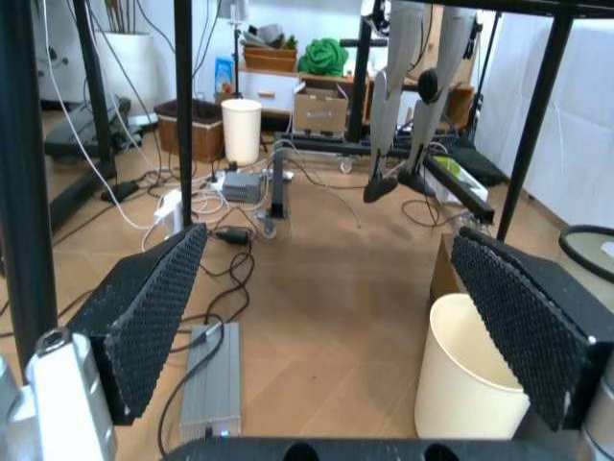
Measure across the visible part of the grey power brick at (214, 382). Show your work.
Physical size ≈ 13.5 cm
Edges: (186, 382), (241, 382)
Apparent size = 241 - 186 = 55 px
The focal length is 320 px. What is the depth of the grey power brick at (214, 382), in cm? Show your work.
Distance from the camera = focal length × physical size / apparent size = 320 × 13.5 / 55 = 78.5 cm
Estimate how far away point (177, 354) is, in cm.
86.7
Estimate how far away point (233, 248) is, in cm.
128.6
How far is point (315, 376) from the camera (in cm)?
87.3
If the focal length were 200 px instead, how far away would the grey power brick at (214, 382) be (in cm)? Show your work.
Distance from the camera = focal length × physical size / apparent size = 200 × 13.5 / 55 = 49.1 cm
